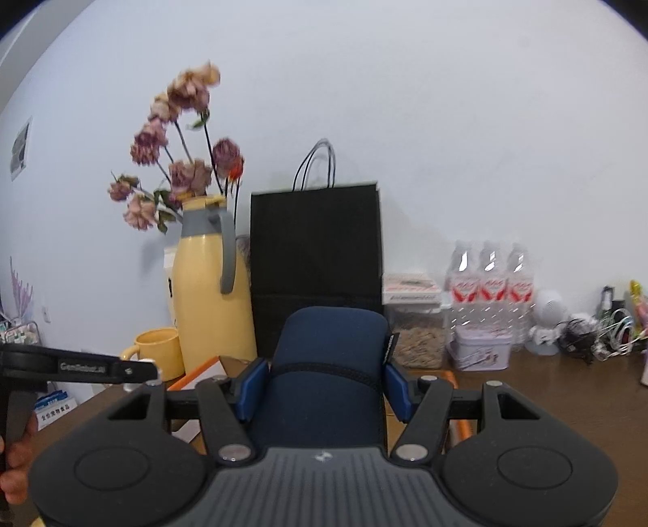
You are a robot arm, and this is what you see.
Query: Estimate the camera's range to point (530, 324). (Unit: centimetres)
Result: From the lens, point (530, 324) is about 53.2 centimeters away.
Query: Camera distance of point (347, 205)? (Unit: centimetres)
Result: Point (347, 205) has a depth from the camera of 50.8 centimeters.
Query: Point (336, 293) vs point (150, 408), which is nearer the lens?
Result: Looking at point (336, 293) and point (150, 408), what sits nearer the lens is point (150, 408).
Query: I'd like the distance from the camera to point (471, 179). (Unit: centimetres)
Result: The estimated depth of point (471, 179) from the camera is 54.3 centimeters.
Query: What distance is there between point (471, 179) and point (530, 324)? (Unit: centimetres)
Result: The distance from point (471, 179) to point (530, 324) is 33.2 centimeters.
